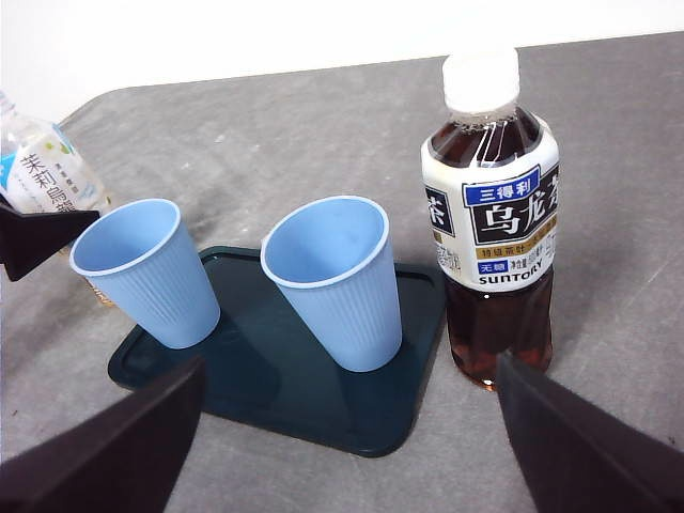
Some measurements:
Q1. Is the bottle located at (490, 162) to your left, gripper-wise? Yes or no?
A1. No.

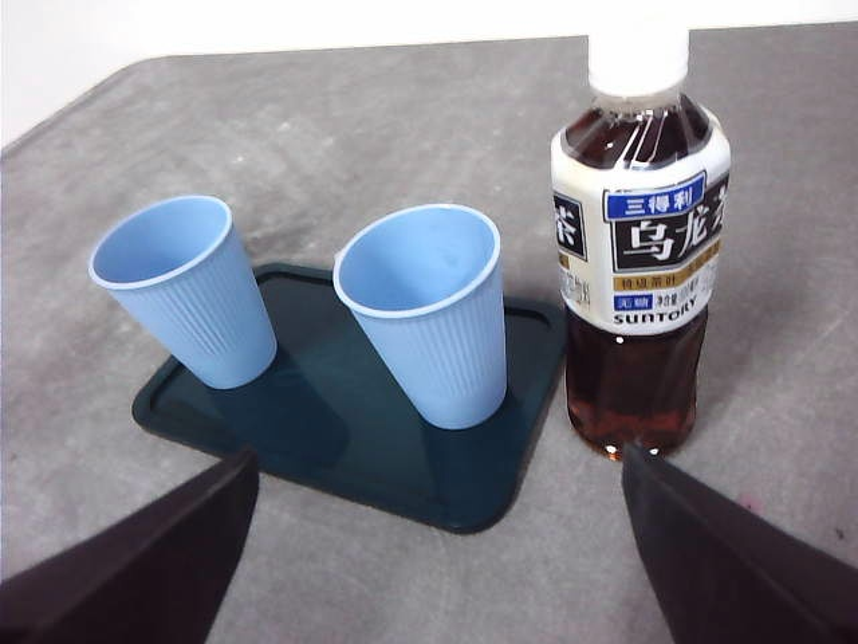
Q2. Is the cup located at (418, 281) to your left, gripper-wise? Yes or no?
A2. Yes.

